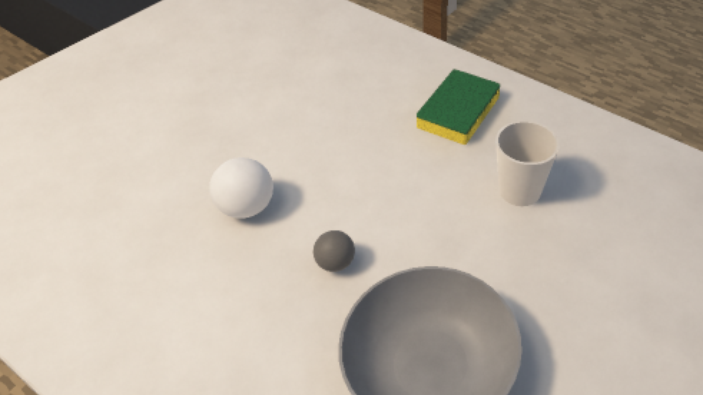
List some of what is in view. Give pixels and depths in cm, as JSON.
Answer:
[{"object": "cup", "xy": [527, 148], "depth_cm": 73.4}, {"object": "ball", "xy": [241, 188], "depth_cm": 71.3}, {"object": "bowl", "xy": [430, 349], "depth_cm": 62.5}]

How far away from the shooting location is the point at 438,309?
644mm

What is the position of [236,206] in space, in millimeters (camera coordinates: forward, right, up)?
(720, -117, -8)

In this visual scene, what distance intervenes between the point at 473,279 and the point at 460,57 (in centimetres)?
42.4

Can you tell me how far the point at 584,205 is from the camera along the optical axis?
28.63 inches

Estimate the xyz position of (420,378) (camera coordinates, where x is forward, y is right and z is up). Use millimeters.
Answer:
(607, 66, -165)

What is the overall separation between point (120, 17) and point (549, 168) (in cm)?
152.9

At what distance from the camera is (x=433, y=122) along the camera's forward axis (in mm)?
811

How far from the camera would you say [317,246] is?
680mm

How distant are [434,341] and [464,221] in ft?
0.51

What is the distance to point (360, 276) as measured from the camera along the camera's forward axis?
2.273 ft

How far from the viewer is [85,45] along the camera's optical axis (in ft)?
3.32

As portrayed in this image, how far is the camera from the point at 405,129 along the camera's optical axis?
33.00 inches

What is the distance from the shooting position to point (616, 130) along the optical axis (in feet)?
2.64
